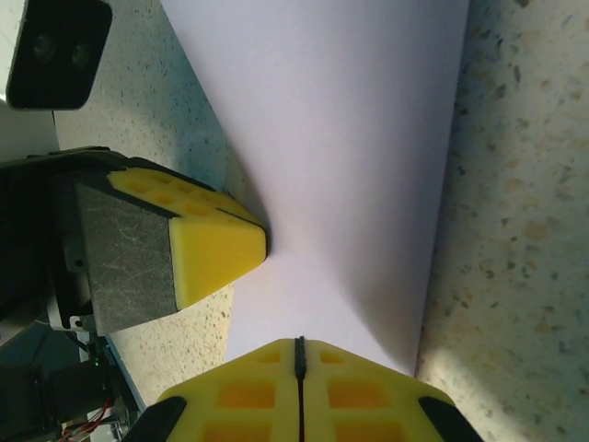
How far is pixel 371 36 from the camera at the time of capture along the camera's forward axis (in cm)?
9.3

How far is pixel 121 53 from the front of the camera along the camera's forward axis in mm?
265

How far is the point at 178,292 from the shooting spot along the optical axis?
0.412ft

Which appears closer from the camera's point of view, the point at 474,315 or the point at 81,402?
the point at 474,315

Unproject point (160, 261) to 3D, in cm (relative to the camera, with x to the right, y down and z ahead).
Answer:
(-4.6, 1.2, 12.2)

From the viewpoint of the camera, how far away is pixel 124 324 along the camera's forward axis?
131mm

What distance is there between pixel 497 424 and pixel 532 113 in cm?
7.1

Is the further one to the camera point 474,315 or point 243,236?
point 243,236

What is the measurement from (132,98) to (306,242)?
0.664ft

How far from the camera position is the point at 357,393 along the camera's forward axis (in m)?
0.070

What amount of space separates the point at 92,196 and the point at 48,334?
0.488 m

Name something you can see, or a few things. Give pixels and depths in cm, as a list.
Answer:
- paper (350,138): 10.6 cm

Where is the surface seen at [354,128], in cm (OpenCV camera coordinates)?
(1.7, -2.8, 10.3)

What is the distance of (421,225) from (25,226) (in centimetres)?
12.8

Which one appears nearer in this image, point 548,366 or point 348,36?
point 548,366

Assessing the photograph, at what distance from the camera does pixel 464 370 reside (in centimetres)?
9.0

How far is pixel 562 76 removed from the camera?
6.6 cm

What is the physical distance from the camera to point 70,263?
5.19 inches
